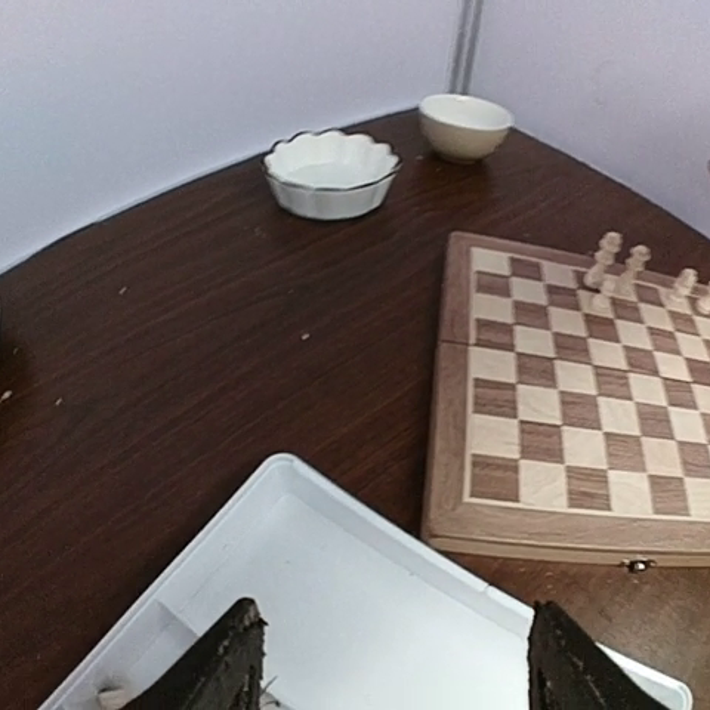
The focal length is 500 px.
Operator: How far off are the gripper fingertips from the small cream pawn at (706, 303)? Use a full sentence.
Robot: The separation between the fingertips and the small cream pawn at (706, 303) measures 17.6 inches.
Operator: Left or right: where is the board at (604, 432) relative to the jaws? Use a full sentence.
Robot: From the hand's current position, the board at (604, 432) is to the right.
Operator: How much does the wrist need to advance for the fingertips to be even with the white two-compartment tray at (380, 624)? Use a full sentence.
Robot: Along the gripper's pointing direction, the white two-compartment tray lies ahead of the fingertips by 4.1 inches.
Operator: Robot, how far forward along the gripper's axis is the board at (604, 432) from your fingertips? Use a full sentence.
Robot: For the fingertips to be even with the board at (604, 432), the arm must advance 8.2 inches.
